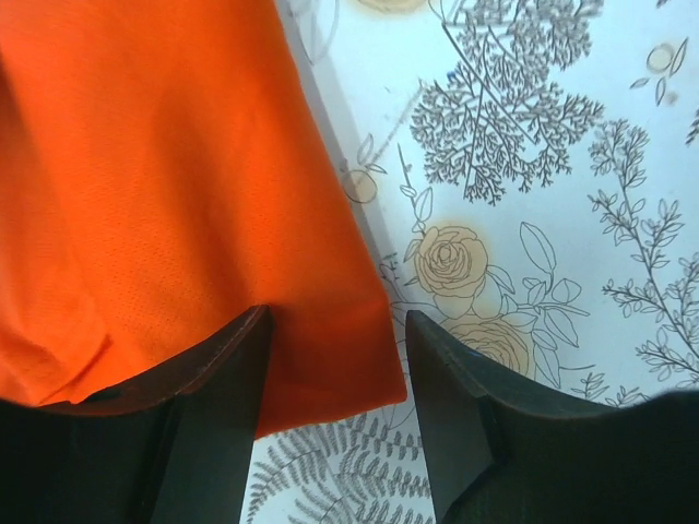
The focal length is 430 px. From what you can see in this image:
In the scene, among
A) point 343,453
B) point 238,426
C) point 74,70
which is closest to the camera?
point 238,426

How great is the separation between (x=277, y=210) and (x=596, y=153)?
0.11 meters

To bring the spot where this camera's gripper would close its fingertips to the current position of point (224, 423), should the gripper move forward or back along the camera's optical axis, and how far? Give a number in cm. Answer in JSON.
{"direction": "back", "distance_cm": 5.9}

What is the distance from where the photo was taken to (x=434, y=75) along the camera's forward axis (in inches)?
5.64

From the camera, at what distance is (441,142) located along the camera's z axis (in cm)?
14.7

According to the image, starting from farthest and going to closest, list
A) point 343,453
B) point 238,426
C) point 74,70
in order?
point 343,453 → point 74,70 → point 238,426

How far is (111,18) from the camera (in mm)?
130

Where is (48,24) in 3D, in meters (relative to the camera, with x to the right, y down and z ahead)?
(-0.090, -0.075, 0.131)

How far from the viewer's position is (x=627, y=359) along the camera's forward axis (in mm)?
153

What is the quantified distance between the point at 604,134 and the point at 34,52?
0.603ft

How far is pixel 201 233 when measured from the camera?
0.14m

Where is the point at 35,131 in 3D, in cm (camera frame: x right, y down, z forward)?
(-10.0, -4.4, 13.9)

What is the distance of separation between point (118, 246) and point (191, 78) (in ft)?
0.20

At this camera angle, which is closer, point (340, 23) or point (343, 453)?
point (340, 23)

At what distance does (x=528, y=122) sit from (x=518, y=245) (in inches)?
1.62

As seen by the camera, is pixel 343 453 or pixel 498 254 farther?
pixel 343 453

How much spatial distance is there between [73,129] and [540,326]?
0.566 feet

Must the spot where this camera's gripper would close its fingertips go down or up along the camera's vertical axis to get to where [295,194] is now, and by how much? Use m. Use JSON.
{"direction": "up", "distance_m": 0.041}

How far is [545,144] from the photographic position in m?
0.14

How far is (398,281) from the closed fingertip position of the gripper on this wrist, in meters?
0.03

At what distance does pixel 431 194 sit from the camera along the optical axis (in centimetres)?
15.2

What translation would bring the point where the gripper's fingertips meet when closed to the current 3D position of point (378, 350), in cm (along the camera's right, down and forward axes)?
(1.5, 1.3, 0.5)

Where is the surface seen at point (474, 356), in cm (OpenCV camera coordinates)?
(3.1, 2.1, 9.9)

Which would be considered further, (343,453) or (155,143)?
(343,453)

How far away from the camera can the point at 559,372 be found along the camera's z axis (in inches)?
6.21

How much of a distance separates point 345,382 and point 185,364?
0.255 feet

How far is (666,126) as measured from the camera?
13.5cm
